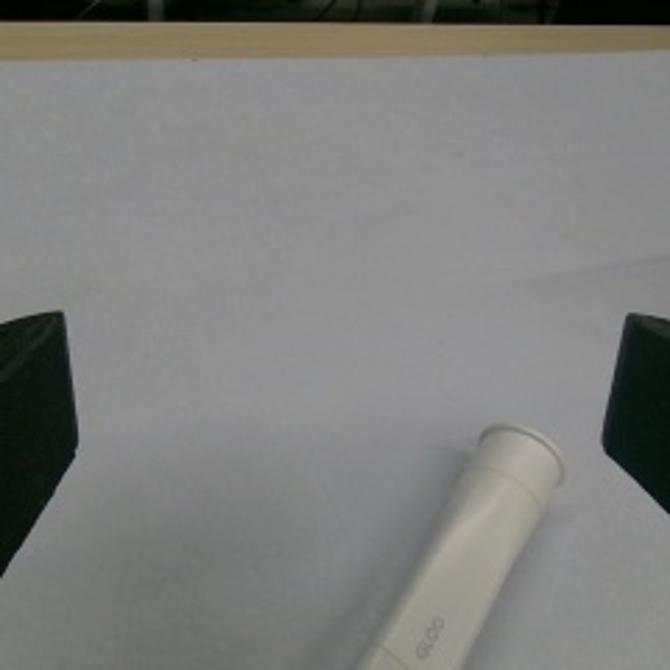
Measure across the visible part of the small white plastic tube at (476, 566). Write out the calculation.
Real span: about 2.0 cm
Edge pixels: (434, 544), (503, 581)
Apparent span = sqrt((503 - 434)^2 + (581 - 544)^2) = 78 px
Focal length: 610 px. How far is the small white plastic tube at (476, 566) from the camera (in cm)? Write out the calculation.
Depth = focal length * real span / apparent span = 610 * 2.0 / 78 = 15.6 cm
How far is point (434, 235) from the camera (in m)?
0.276
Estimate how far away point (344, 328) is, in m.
0.233
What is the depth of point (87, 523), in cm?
17.1
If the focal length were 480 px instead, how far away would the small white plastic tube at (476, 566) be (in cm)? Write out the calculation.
Depth = focal length * real span / apparent span = 480 * 2.0 / 78 = 12.3 cm
